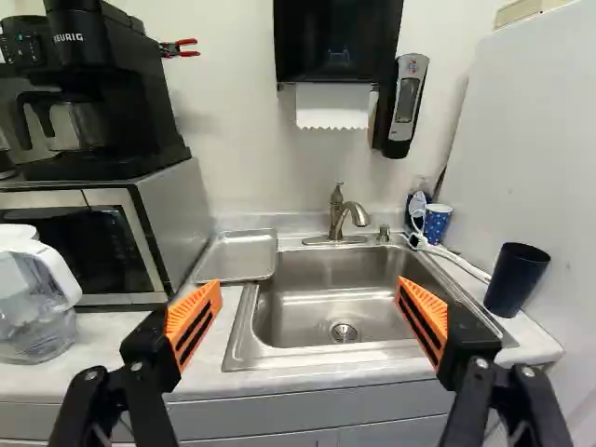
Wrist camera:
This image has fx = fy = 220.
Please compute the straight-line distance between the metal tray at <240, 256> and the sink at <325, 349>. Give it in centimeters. 44.6 cm
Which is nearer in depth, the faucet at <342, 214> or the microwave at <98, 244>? The microwave
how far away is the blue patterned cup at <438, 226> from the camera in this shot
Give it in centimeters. 80.3 cm
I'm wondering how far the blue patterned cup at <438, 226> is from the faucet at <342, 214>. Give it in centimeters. 35.8 cm
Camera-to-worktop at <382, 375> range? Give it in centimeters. 43.0 cm
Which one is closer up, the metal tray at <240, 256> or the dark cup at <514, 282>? The dark cup
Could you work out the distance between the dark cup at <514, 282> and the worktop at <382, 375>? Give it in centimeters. 36.4 cm
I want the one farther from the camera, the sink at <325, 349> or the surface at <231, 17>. The surface at <231, 17>
